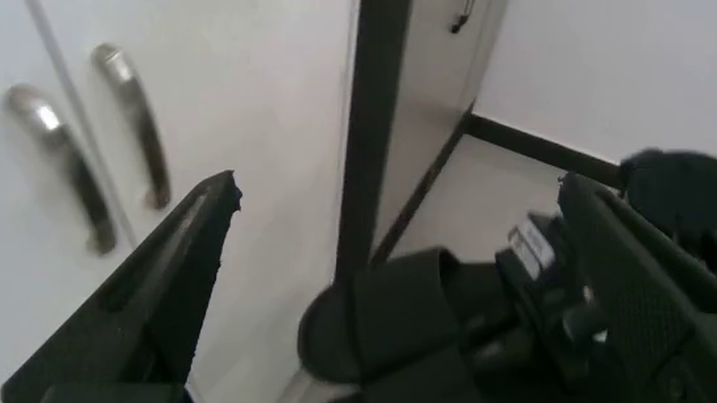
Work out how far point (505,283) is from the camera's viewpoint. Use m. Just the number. 0.325
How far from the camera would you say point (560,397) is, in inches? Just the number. 11.2
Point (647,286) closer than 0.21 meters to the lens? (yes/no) Yes
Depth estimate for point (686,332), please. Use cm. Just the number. 7.5
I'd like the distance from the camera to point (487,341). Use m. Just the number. 0.316
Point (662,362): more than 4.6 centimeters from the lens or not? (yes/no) Yes
